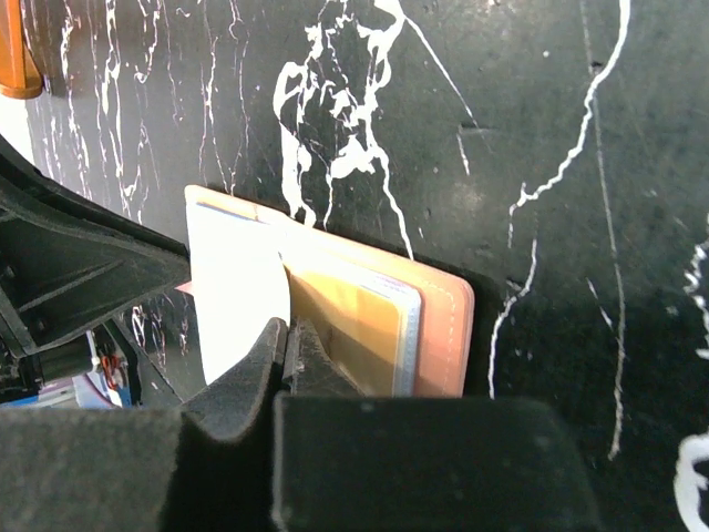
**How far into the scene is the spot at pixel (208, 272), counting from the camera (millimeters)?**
Somewhere near 215 mm.

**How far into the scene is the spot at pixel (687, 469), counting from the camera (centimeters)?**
Looks like 9.4 cm.

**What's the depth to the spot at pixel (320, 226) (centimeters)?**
Looks like 16.2 cm.

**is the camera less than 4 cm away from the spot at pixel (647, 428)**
no

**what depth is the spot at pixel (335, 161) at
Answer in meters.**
I'd estimate 0.150 m.

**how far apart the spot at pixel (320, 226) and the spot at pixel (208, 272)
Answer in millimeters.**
78 mm

